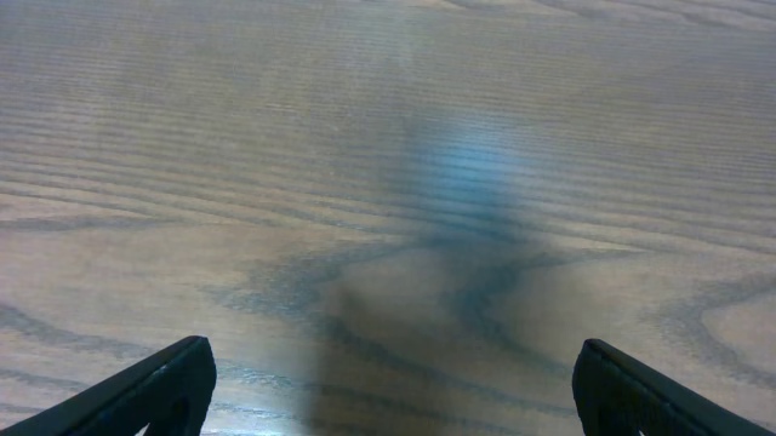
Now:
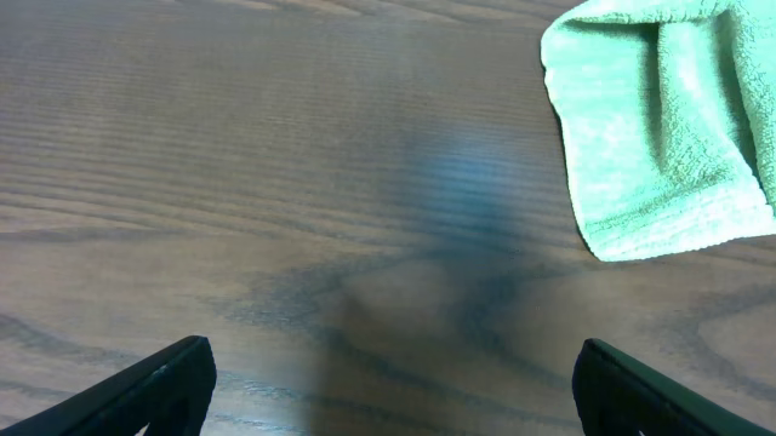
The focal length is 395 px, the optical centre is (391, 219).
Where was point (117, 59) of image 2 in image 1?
[112, 46]
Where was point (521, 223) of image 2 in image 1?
[523, 211]
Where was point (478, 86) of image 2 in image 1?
[479, 73]
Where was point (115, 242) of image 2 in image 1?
[113, 231]
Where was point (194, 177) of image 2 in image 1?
[192, 165]
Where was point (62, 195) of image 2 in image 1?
[58, 183]
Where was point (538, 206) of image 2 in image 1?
[541, 194]
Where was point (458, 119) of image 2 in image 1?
[460, 106]
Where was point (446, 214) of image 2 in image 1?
[447, 202]
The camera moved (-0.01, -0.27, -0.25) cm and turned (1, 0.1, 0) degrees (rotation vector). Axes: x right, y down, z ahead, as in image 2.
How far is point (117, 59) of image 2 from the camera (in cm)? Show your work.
Match in image 1: (112, 46)
Lens distortion: small
Without the rotation = (112, 46) rotated by (-1, -0.1, 0) degrees = (113, 54)
Disparity in y = 54 - 59 = -5 px, too small to triangulate
Depth ~ 26.5 cm
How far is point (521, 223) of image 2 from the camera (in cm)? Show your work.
Match in image 1: (523, 211)
Lens distortion: small
Without the rotation = (523, 211) rotated by (-1, -0.1, 0) degrees = (522, 218)
Disparity in y = 218 - 223 = -5 px, too small to triangulate
Depth ~ 22.0 cm
